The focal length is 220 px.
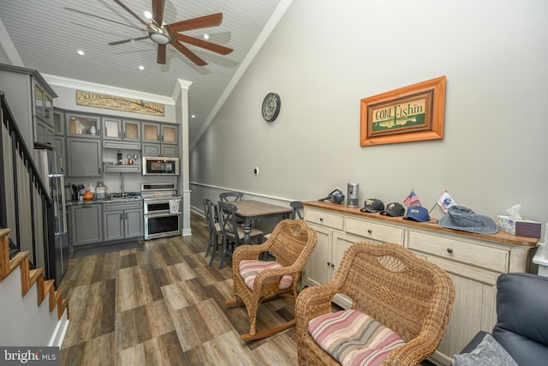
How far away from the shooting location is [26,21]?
300 cm

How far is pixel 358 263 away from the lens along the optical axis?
1624mm

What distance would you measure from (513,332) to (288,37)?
398 cm

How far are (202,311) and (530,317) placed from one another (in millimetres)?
2377

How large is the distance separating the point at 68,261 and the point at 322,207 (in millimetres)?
3880

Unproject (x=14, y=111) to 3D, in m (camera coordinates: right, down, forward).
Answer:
(-2.97, -0.82, 2.49)

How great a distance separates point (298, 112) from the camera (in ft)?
10.8

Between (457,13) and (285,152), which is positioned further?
(285,152)

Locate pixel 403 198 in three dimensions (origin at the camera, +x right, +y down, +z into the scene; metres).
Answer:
(1.24, 0.15, 2.09)

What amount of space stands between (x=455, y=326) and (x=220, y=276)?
2504 millimetres

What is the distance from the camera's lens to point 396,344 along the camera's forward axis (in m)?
1.25

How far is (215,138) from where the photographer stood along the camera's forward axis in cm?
609

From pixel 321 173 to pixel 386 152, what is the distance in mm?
895

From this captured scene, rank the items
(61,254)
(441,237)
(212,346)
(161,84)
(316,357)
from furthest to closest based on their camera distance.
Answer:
(161,84), (61,254), (212,346), (441,237), (316,357)

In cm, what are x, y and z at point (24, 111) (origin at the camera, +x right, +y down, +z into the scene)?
(-292, -84, 254)

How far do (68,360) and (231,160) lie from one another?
4077 millimetres

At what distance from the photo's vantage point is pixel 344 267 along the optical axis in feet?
5.34

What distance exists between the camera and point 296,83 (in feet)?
10.8

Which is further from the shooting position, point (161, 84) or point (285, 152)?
point (161, 84)

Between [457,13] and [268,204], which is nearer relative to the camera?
[457,13]

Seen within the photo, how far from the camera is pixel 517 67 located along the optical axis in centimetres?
147

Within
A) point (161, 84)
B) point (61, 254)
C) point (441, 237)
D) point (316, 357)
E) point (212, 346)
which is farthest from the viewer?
point (161, 84)

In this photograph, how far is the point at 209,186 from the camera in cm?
644
